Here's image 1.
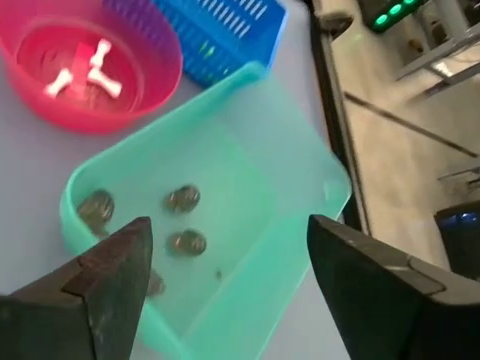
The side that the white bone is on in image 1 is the left.
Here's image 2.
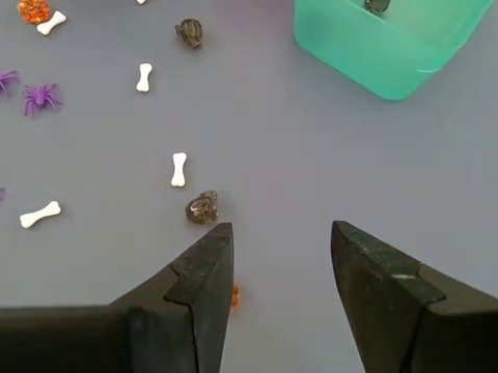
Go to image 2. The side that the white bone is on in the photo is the left.
